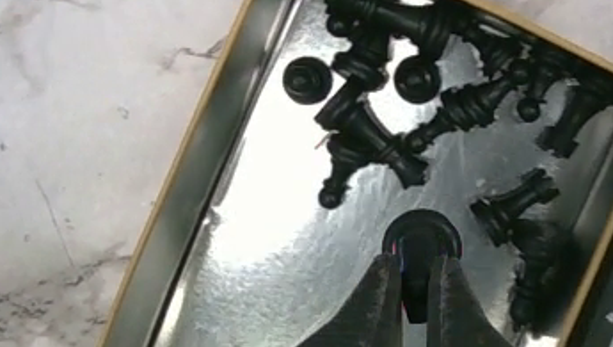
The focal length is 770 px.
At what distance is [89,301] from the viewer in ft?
0.935

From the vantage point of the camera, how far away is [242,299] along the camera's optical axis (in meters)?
0.271

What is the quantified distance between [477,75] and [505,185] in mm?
38

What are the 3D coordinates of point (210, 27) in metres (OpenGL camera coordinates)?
(-0.030, 0.048, -0.266)

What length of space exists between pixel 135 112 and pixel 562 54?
143 millimetres

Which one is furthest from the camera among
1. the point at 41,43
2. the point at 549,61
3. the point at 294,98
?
the point at 41,43

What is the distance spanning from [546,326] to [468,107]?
2.92 inches

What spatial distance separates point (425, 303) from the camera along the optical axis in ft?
0.400

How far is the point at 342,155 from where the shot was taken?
0.806ft

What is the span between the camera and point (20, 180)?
285mm

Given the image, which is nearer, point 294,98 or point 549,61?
point 549,61

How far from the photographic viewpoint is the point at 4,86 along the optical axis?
28.2 cm

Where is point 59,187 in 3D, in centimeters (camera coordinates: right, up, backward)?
(-8.2, -0.5, -28.2)

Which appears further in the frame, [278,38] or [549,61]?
[278,38]

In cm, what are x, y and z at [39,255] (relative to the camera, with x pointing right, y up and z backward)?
(-8.9, -2.8, -28.6)

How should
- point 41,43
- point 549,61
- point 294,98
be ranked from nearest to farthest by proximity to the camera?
point 549,61 → point 294,98 → point 41,43

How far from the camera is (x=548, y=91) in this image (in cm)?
24.2

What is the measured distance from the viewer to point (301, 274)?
266 millimetres

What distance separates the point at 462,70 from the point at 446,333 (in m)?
0.161

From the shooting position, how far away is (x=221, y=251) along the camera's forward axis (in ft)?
0.887

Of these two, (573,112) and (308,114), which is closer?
(573,112)

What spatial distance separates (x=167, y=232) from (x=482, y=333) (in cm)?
15.8

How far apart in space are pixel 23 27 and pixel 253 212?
0.321 feet
